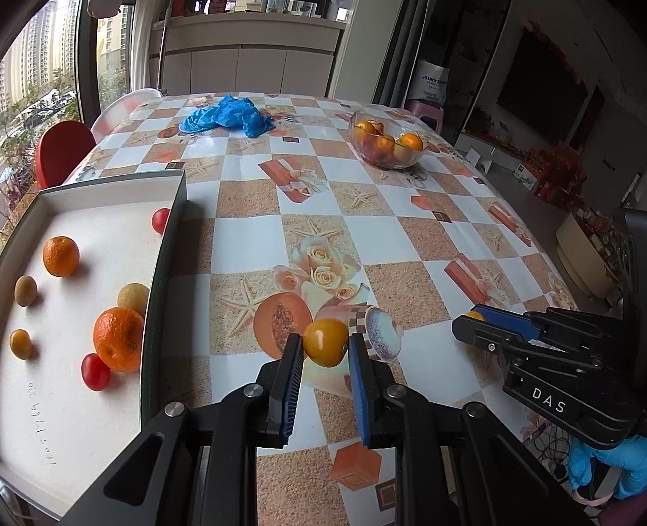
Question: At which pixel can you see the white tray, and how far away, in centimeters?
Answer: (112, 184), 19 centimeters

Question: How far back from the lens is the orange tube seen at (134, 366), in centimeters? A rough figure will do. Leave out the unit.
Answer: Not found

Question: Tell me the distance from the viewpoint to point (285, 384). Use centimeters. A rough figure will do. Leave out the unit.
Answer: 8

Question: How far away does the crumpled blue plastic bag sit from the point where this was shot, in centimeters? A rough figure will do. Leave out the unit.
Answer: 35

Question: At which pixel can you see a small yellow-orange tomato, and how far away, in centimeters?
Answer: (326, 341), 11 centimeters

